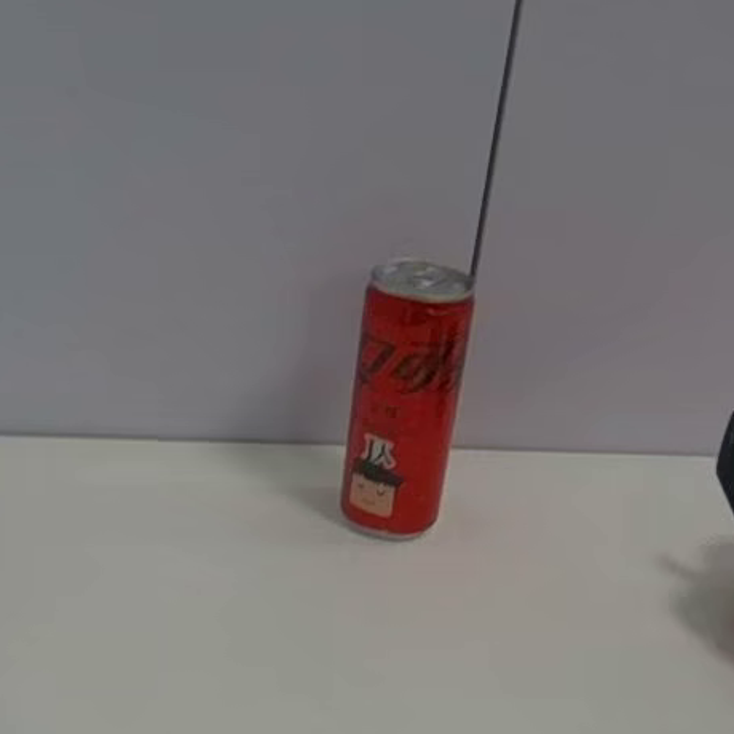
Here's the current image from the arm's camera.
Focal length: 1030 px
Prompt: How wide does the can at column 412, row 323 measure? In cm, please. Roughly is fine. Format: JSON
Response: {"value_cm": 5}

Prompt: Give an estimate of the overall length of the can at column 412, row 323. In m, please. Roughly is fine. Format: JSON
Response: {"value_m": 0.15}

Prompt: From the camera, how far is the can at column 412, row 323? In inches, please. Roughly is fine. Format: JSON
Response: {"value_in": 20}

